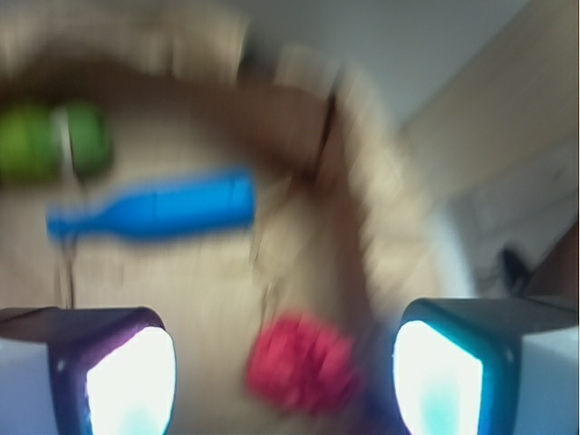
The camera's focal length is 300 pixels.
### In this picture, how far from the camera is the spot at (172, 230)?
Depth: 0.163 meters.

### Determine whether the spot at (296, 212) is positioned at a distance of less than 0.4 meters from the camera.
yep

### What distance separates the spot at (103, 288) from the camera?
It's roughly 0.164 meters from the lens.

